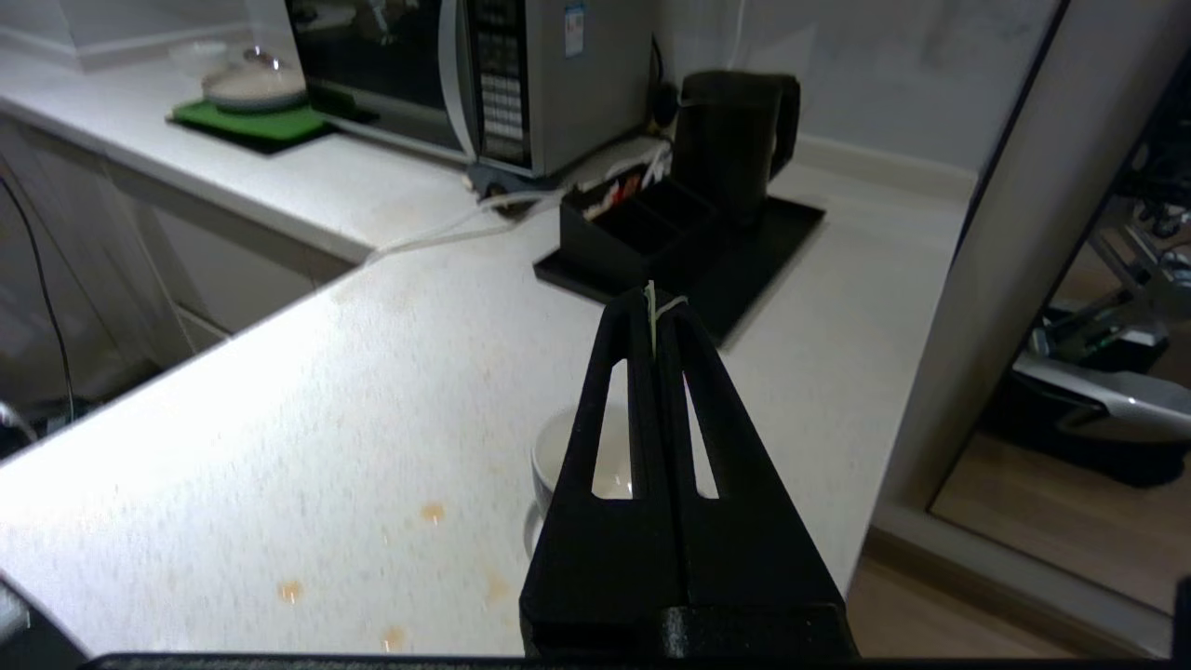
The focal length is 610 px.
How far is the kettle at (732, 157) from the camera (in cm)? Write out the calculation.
Actual size ~ 17.3 cm
Endpoints: (724, 218), (744, 72)
Size in the image = sqrt((744 - 724)**2 + (218 - 72)**2) = 147 px
Depth = focal length * actual size / size in the image = 610 * 17.3 / 147 = 71.8 cm
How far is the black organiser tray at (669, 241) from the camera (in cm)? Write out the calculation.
Actual size ~ 26.1 cm
Endpoints: (562, 202), (773, 279)
Size in the image = sqrt((773 - 562)**2 + (279 - 202)**2) = 225 px
Depth = focal length * actual size / size in the image = 610 * 26.1 / 225 = 70.8 cm
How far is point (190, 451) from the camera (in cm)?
49.3
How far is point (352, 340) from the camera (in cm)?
60.9
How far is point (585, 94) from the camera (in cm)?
88.0
